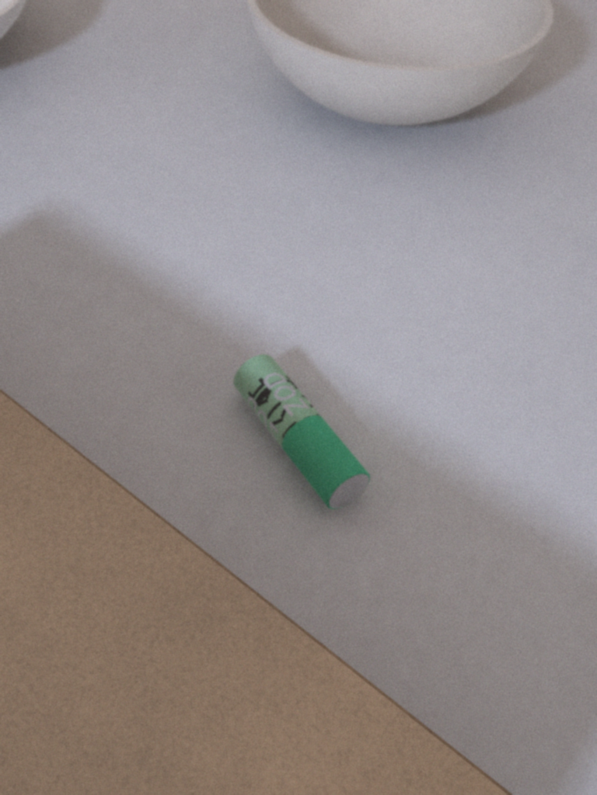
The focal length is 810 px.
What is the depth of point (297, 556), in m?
0.211
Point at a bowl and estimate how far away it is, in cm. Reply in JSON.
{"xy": [401, 45], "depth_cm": 38.4}
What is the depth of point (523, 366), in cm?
25.8
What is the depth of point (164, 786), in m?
0.116
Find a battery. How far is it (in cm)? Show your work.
Pixel: (301, 432)
Opposite edges: (243, 363), (355, 498)
Size in pixels = √((355 − 243)² + (498 − 363)²) = 175 px
Actual size ≈ 5.1 cm
Depth = focal length × actual size / size in pixels = 810 × 5.1 / 175 = 23.6 cm
